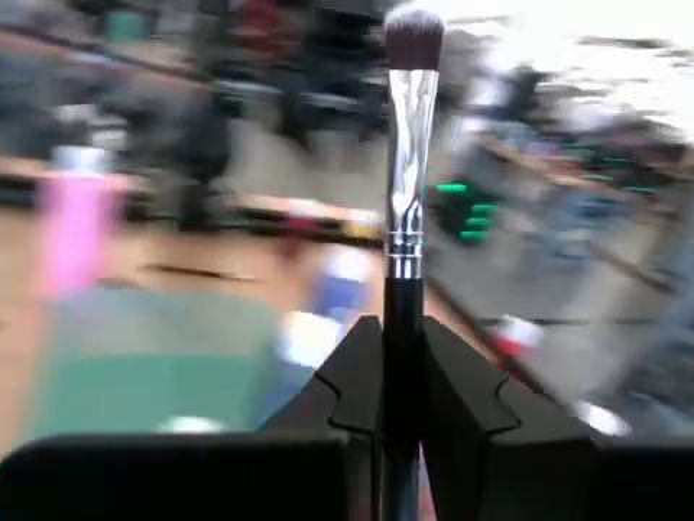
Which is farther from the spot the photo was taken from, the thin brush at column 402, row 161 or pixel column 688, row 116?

pixel column 688, row 116

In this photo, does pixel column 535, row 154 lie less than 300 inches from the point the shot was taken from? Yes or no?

yes

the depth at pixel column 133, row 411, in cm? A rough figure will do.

40

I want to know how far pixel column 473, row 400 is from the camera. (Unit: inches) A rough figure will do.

3

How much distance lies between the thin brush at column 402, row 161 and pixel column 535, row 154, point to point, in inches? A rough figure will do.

159

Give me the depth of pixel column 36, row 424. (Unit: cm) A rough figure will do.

36

